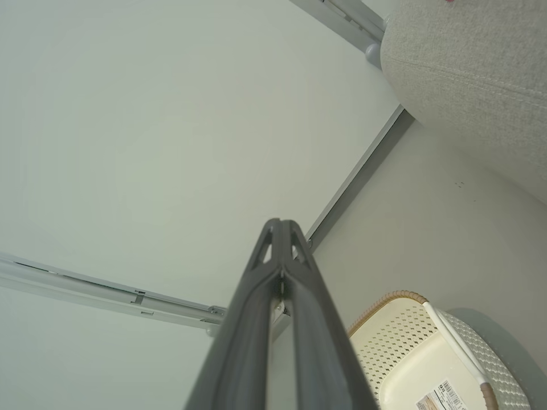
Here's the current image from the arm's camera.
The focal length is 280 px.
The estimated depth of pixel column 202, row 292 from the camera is 101 cm.
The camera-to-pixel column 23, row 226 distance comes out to 78 cm.
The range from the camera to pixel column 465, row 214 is 54 cm.
